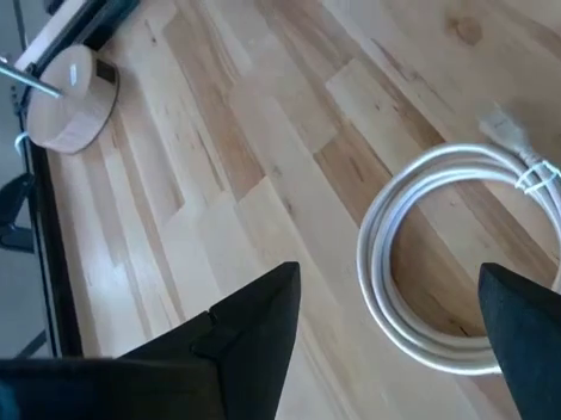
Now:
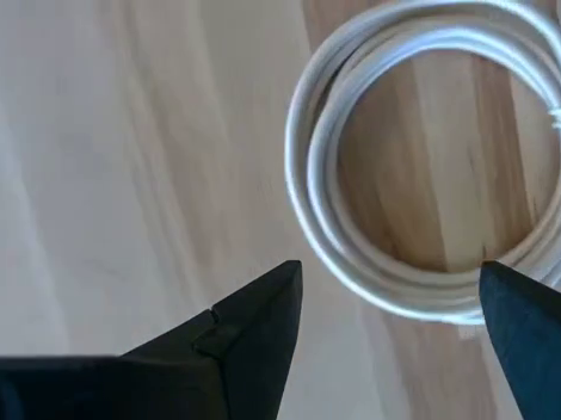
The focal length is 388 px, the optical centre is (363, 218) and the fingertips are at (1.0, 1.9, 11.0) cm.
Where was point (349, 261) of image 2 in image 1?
[419, 346]
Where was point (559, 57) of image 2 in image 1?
[493, 157]
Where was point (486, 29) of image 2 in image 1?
[450, 166]
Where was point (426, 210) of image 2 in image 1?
[469, 292]
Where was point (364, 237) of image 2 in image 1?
[426, 324]
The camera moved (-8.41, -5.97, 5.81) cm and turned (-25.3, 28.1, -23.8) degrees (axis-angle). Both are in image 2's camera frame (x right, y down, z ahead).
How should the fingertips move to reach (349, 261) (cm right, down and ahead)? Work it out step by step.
Same point in image 1: (419, 346)
Lens distortion: small
With the camera's turn undone = (419, 346) rotated by (25.3, -28.1, 23.8) degrees = (204, 145)
Parallax in x = 204 - 349 = -145 px
Pixels from centre = 204 - 363 = -159 px
Depth = (focal length * move right - pixels from centre * move ahead) / parallax = (388 * (-8.41) - (-159) * 5.81) / (-145) = (-3263.08 - (-923.79)) / (-145) = -2339.29 / (-145) = 16.1 cm
Right of the camera = (x - centre x) * depth / focal length = (349 - 363) * 16.1 / 388 = -0.6 cm
Down from the camera = (y - centre y) * depth / focal length = (261 - 218) * 16.1 / 388 = 1.8 cm
Offset = (right, down, depth) - fingertips = (-0.6, 1.8, 16.1) - (1.0, 1.9, 11.0) = (-1.6, -0.1, 5.1) cm
Between the fingers? no
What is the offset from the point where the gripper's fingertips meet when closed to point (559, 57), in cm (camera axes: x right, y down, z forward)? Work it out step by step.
Same point in image 1: (493, 157)
Lens distortion: small
With the camera's turn undone = (493, 157) rotated by (25.3, -28.1, 23.8) degrees = (358, -6)
Parallax in x = 358 - 559 = -201 px
Pixels from centre = 358 - 363 = -5 px
Depth = (focal length * move right - pixels from centre * move ahead) / parallax = (388 * (-8.41) - (-5) * 5.81) / (-201) = (-3263.08 - (-29.05)) / (-201) = -3234.03 / (-201) = 16.1 cm
Right of the camera = (x - centre x) * depth / focal length = (559 - 363) * 16.1 / 388 = 8.1 cm
Down from the camera = (y - centre y) * depth / focal length = (57 - 218) * 16.1 / 388 = -6.7 cm
Offset = (right, down, depth) - fingertips = (8.1, -6.7, 16.1) - (1.0, 1.9, 11.0) = (7.1, -8.6, 5.1) cm
Between the fingers? no
